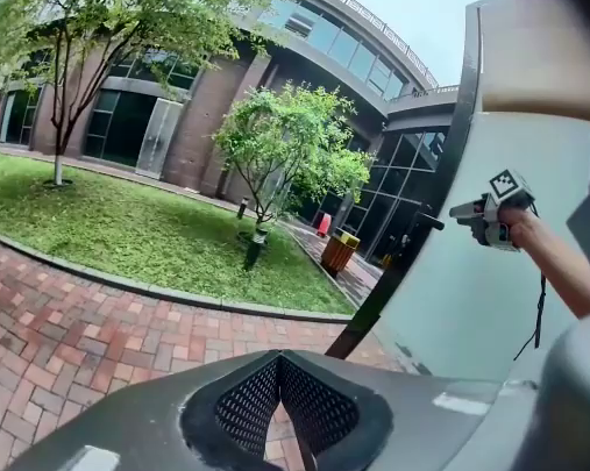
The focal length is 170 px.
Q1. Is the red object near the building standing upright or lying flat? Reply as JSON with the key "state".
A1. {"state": "upright"}

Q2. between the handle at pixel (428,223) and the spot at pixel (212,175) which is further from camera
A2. The spot at pixel (212,175).

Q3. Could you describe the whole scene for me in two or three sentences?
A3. This is a wide-angle outdoor view of a courtyard with a lawn, small leafy trees and a red and grey brick path in front of a building with large dark windows. On the right, a person's arm reaches out with a marker-topped device next to a pale panel with a dark edge. Dark gripper parts with a perforated texture fill the bottom of the view.

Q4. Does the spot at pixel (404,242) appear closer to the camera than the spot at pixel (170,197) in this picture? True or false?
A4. True.

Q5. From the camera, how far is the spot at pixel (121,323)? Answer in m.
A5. ~0.67 m.

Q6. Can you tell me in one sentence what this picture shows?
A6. A hand-held device with a square black-and-white marker is held near a pale door panel, with a grassy courtyard, trees and a large building beyond.

